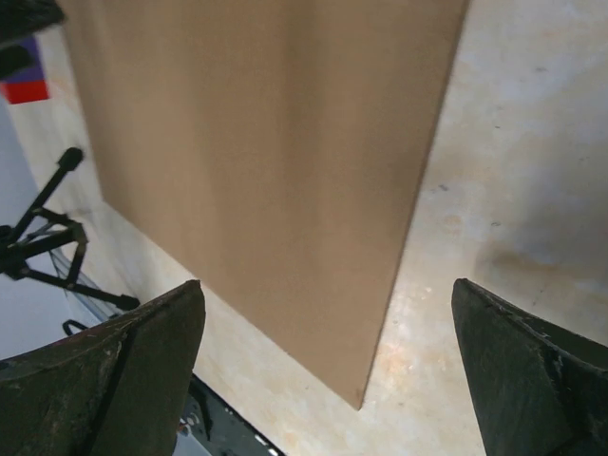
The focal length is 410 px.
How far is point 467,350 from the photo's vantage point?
12.7 cm

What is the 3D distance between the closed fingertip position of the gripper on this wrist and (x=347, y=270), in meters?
0.051

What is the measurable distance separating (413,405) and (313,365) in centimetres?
7.2

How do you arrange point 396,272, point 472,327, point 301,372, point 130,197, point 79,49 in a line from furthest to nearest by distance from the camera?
1. point 130,197
2. point 79,49
3. point 301,372
4. point 396,272
5. point 472,327

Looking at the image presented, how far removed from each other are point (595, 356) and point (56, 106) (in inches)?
17.59

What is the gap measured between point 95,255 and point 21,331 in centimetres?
29.5

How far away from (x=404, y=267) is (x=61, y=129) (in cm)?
37.9

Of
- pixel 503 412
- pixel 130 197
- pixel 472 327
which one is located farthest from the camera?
pixel 130 197

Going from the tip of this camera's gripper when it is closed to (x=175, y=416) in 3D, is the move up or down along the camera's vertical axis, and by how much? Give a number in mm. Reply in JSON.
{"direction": "down", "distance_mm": 34}

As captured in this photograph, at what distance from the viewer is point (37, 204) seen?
39.6 centimetres

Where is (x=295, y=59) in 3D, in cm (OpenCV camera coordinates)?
(-0.3, -7.0, 17.0)

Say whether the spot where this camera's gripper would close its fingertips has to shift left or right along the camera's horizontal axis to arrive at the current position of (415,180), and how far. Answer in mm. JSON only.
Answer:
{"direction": "right", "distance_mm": 33}

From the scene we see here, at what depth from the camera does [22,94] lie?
0.381 m

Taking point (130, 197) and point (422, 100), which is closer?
point (422, 100)

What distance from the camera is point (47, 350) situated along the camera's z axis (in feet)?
0.293

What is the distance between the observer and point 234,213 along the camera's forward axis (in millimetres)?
250

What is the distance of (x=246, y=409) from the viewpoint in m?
0.366

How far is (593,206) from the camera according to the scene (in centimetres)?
11.3

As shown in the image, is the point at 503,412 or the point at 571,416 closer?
the point at 571,416

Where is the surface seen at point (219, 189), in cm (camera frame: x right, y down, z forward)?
(-5.0, -2.3, 25.1)

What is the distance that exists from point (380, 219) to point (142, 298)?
345 mm

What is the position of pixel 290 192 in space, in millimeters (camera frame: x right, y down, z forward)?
(-6, -18, 205)

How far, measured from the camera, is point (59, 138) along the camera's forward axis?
42.4 cm

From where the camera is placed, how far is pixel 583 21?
0.324 ft

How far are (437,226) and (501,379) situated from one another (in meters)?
0.066

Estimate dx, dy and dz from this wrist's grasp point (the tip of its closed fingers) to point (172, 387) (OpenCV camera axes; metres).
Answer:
(-0.046, 0.024, -0.029)

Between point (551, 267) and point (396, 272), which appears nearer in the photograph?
point (551, 267)
